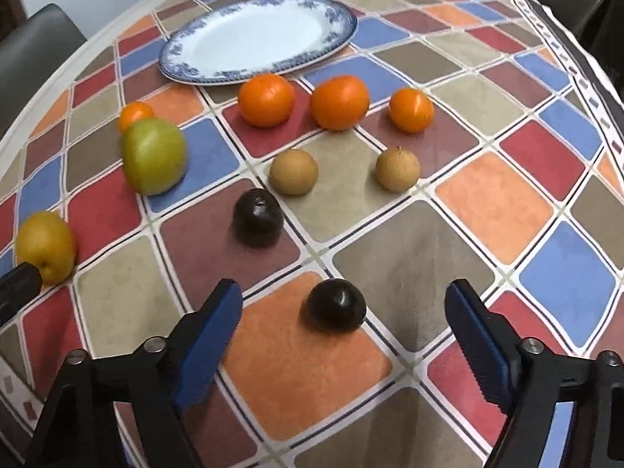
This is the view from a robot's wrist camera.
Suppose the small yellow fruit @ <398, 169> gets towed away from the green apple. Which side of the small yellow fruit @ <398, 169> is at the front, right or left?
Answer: Right.
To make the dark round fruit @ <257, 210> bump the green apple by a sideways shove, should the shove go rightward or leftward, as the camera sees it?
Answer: Leftward.
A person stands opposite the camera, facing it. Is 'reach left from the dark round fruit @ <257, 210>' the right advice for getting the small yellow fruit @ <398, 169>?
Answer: Yes.
